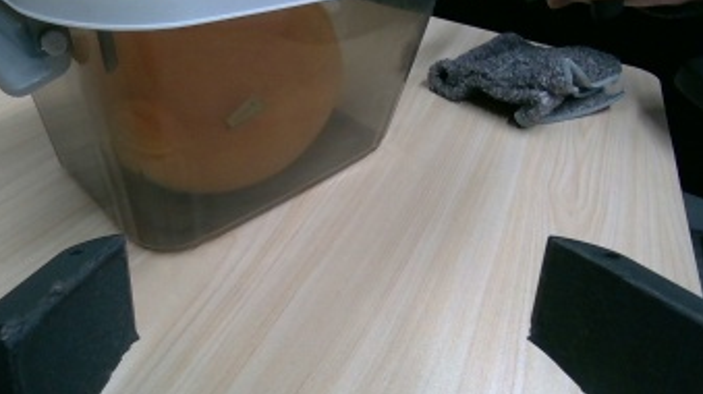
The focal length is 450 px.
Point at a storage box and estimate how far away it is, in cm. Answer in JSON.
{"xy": [216, 92], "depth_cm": 18.0}
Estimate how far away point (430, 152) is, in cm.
32.4
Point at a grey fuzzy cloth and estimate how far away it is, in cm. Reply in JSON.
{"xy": [558, 81], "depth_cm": 33.4}
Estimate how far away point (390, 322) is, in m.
0.213
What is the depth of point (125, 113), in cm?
16.6
